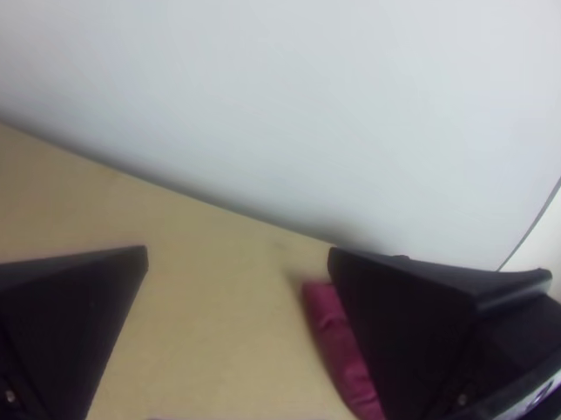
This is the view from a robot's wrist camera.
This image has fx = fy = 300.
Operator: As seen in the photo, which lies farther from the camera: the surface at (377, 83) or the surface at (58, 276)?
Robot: The surface at (377, 83).
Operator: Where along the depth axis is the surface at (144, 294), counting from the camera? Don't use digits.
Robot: Thirty-one centimetres.
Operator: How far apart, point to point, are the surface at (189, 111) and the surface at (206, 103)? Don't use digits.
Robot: Four centimetres.
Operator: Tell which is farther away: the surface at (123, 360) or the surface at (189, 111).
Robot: The surface at (189, 111).
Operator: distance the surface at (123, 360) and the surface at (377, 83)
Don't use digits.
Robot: Fifty-one centimetres.
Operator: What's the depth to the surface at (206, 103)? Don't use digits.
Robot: Forty-nine centimetres.
